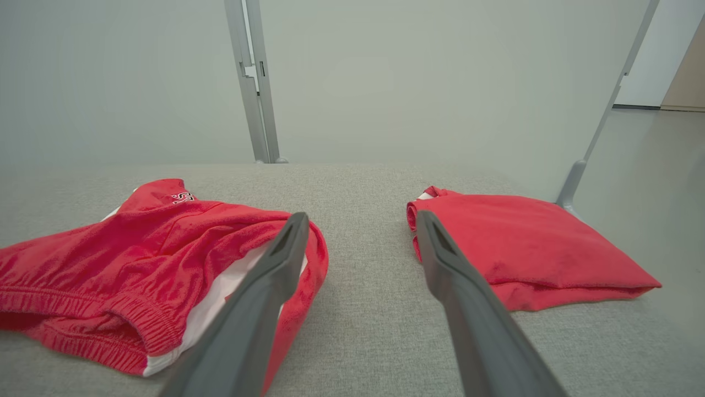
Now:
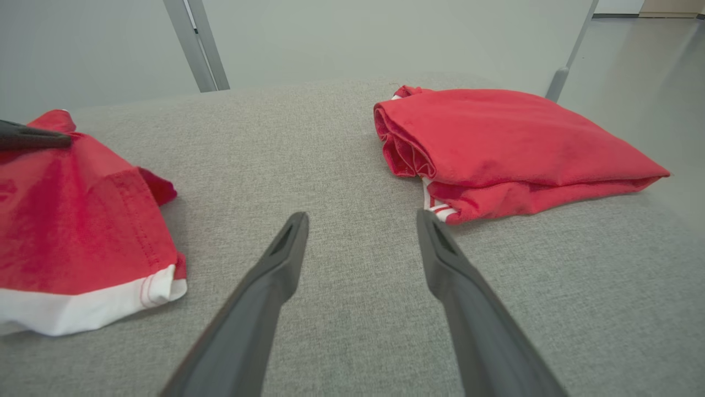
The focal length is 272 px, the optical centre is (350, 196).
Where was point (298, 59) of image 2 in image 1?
[339, 136]
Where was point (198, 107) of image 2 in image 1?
[261, 180]
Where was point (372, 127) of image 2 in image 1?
[403, 216]
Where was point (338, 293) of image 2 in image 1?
[371, 360]
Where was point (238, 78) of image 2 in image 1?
[287, 146]
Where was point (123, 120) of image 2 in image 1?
[202, 185]
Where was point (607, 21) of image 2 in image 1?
[629, 112]
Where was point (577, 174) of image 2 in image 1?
[575, 280]
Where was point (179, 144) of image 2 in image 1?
hidden
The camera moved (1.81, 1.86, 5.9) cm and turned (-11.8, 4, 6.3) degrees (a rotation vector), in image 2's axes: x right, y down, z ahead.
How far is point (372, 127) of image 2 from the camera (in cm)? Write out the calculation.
In image 1: (403, 216)
Lens distortion: small
Without the rotation = (403, 216) rotated by (11.8, -4, -6.3) degrees = (383, 155)
Parallax in y = 155 - 127 = 28 px
Pixels from centre = 155 - 196 = -41 px
Depth = (focal length * move down - pixels from centre * move ahead) / parallax = (272 * 1.86 - (-41) * 5.9) / 28 = (505.92 - (-241.9)) / 28 = 747.82 / 28 = 26.7 cm
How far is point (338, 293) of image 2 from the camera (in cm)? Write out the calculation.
In image 1: (371, 360)
Lens distortion: small
Without the rotation = (371, 360) rotated by (11.8, -4, -6.3) degrees = (364, 289)
Parallax in x = 364 - 338 = 26 px
Pixels from centre = 364 - 350 = 14 px
Depth = (focal length * move right - pixels from centre * move ahead) / parallax = (272 * 1.81 - 14 * 5.9) / 26 = (492.32 - 82.6) / 26 = 409.72 / 26 = 15.8 cm
